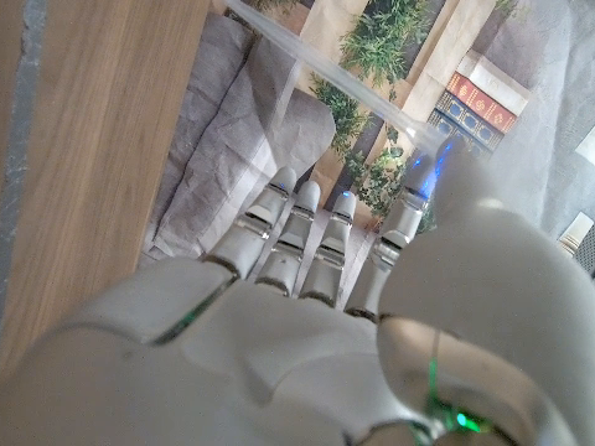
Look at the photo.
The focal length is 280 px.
farther one between point (11, 180) and point (537, 52): point (537, 52)
camera proximity point (119, 183) vs point (263, 112): point (119, 183)
point (101, 105) vs point (564, 37) nearer: point (101, 105)
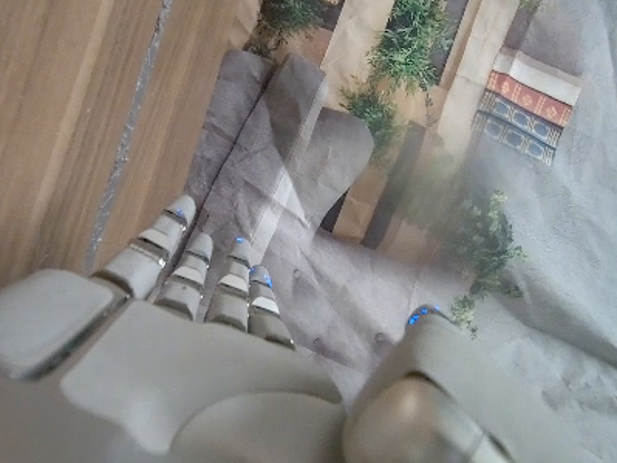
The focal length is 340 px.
farther one between point (95, 233) and point (248, 203): point (248, 203)
camera proximity point (328, 364) vs point (606, 312): point (328, 364)
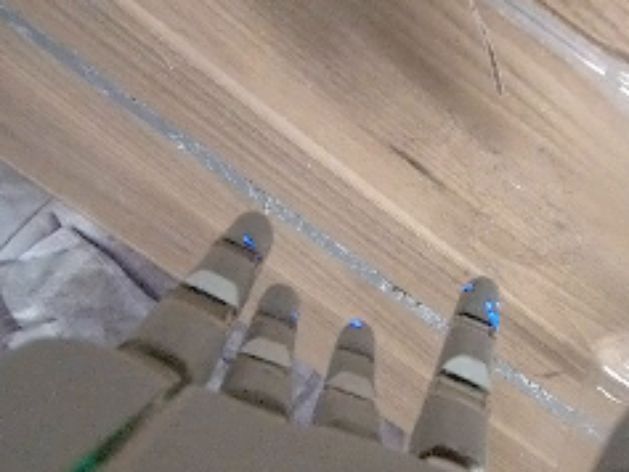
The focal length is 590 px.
farther one between point (529, 165) and point (317, 139): point (317, 139)
camera proximity point (582, 465) vs point (505, 30): point (505, 30)
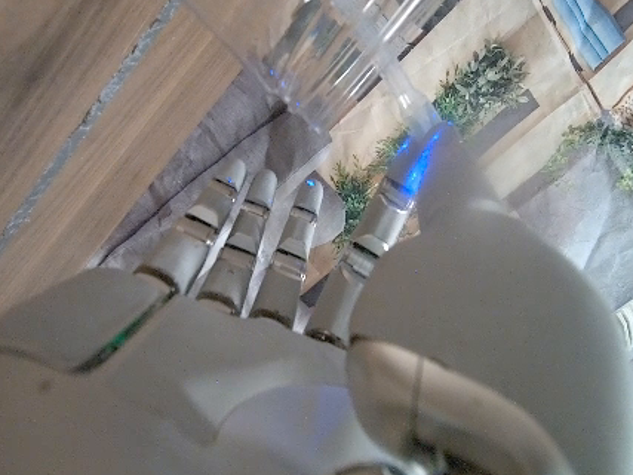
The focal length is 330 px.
farther one between point (584, 120) and point (74, 134): point (584, 120)
camera proximity point (369, 166) vs point (153, 82): point (153, 82)
